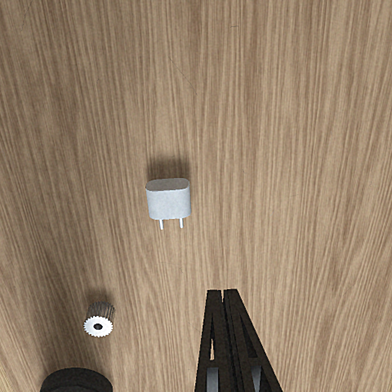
ok so the gear located at (100,319) and the charger located at (168,199), which one is further away from the camera in this shot
Use a full sentence.
Measured from the camera, the farther of the gear located at (100,319) and the charger located at (168,199) is the gear.
Guess how far the surface at (147,101) is from the lens. No need to be exact. Use a full sentence.
The z-distance from the camera to the surface at (147,101) is 31 cm.
Where along the depth axis is the surface at (144,337), counting from the camera? No need to be exact. Use a full sentence.
The scene depth at the surface at (144,337) is 44 cm.
What depth does the camera see the surface at (319,160) at? No need to be exact. Use a full sentence.
The camera sees the surface at (319,160) at a depth of 34 cm.
Can you tell how far the surface at (194,130) is from the camera? No need to be exact. Use a full sentence.
The surface at (194,130) sits 32 cm from the camera.
If I'm looking through this camera, how far away is the surface at (160,202)? No need to be exact. Use a full sentence.
Seen from the camera, the surface at (160,202) lies at a depth of 33 cm.
In this image, is the surface at (40,41) over 20 cm away from the camera?
yes
what depth is the surface at (118,322) at
No need to be exact. Use a full sentence.
The range from the camera to the surface at (118,322) is 42 cm.
